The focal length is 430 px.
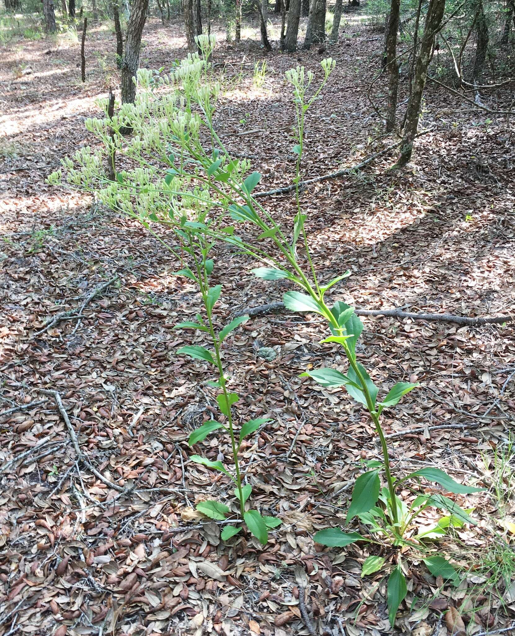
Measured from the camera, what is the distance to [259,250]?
1.96m

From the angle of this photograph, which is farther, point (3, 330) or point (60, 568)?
point (3, 330)

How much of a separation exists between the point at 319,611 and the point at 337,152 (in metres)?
6.72

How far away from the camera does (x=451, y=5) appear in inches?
358

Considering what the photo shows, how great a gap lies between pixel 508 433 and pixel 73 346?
352 cm

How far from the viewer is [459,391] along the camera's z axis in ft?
10.3

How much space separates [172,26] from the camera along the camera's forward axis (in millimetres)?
20969

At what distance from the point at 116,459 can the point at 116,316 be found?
170 centimetres

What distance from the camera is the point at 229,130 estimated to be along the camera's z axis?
352 inches

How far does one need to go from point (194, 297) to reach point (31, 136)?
23.6ft

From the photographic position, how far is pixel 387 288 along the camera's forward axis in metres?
4.31

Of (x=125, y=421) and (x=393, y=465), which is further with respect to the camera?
(x=125, y=421)

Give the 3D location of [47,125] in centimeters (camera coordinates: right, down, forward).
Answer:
(-484, -443, 982)

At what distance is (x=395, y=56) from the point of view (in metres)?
6.65

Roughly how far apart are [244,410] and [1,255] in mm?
3720

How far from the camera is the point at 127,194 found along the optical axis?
260 centimetres

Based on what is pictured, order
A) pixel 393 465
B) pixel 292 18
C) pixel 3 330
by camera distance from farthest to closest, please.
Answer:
pixel 292 18 → pixel 3 330 → pixel 393 465

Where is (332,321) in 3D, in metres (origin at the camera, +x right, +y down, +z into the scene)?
(0.34, 0.02, 1.93)

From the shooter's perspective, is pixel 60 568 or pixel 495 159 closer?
pixel 60 568

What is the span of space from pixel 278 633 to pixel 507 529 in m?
1.28

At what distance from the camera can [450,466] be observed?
2.63m

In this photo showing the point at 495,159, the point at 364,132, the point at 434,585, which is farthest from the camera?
the point at 364,132

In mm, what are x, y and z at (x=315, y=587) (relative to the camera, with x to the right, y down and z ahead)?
(300, 1388, 2197)
